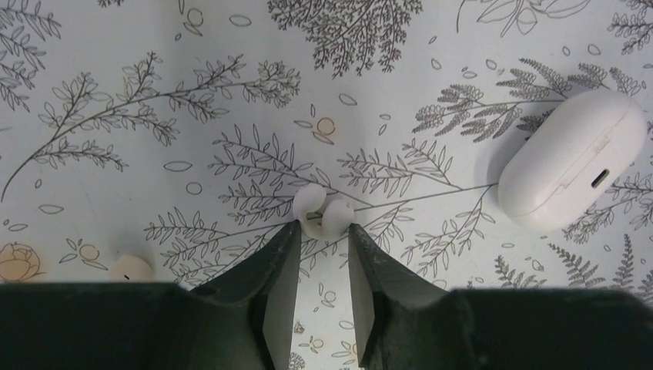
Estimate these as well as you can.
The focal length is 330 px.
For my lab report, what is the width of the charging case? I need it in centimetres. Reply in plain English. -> A grasp on the charging case requires a jaw opening of about 3.7 centimetres.
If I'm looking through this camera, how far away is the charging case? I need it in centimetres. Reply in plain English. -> The charging case is at a depth of 13.1 centimetres.
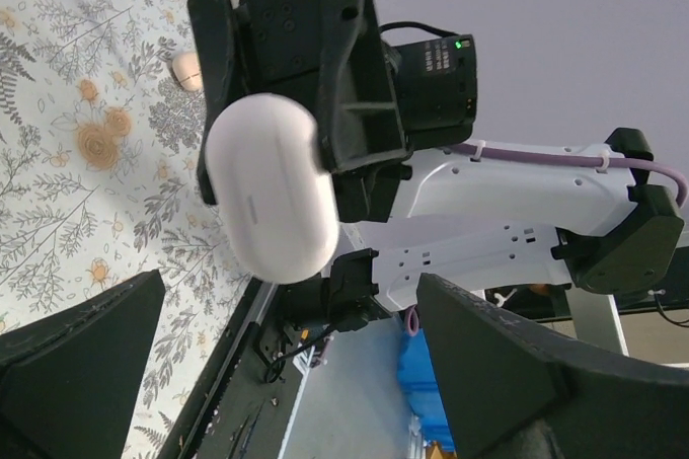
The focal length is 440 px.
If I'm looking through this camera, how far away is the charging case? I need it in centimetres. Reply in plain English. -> The charging case is at a depth of 14.1 centimetres.
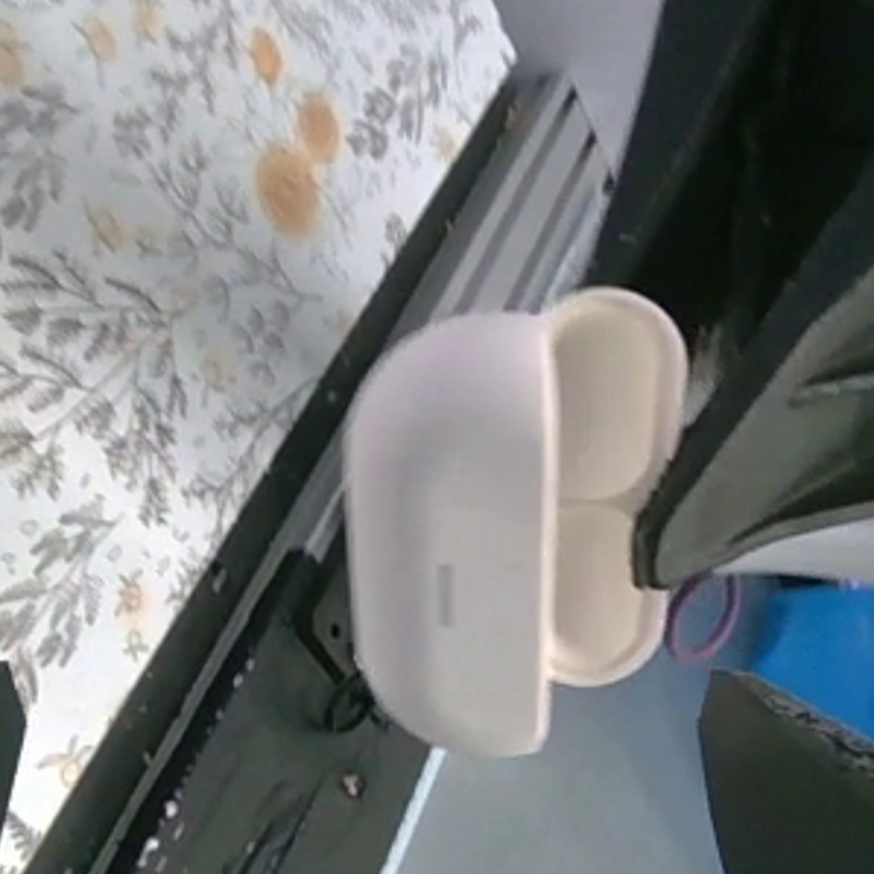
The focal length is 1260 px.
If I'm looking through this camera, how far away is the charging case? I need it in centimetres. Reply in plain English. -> The charging case is at a depth of 15.6 centimetres.
